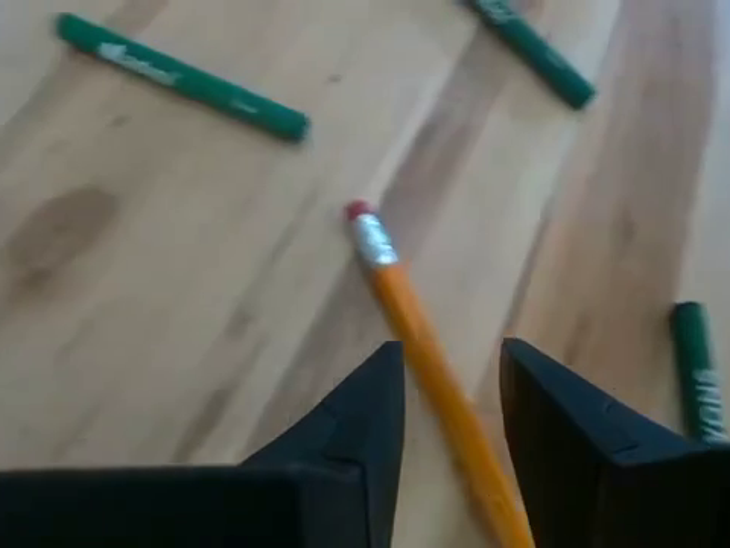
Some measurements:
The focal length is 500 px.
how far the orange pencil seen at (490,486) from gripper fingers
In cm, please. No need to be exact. It measures 3 cm.
